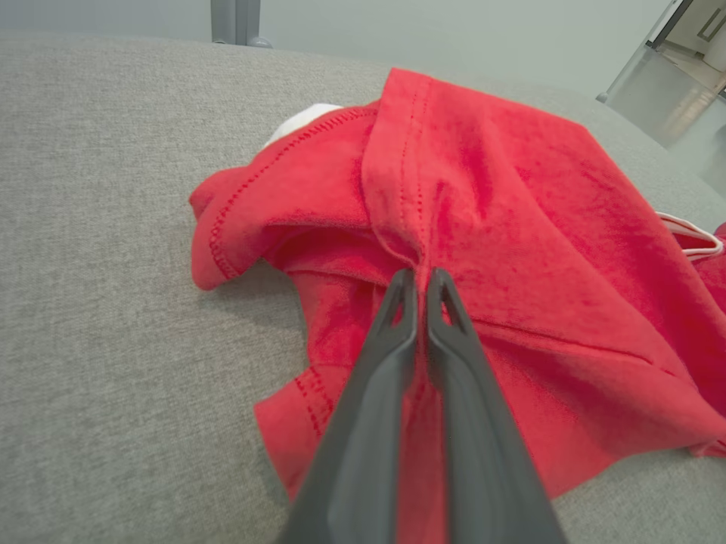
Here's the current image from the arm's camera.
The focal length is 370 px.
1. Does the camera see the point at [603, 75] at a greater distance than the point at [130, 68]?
Yes.
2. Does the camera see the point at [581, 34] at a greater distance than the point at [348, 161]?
Yes.
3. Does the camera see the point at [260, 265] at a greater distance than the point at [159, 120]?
No.
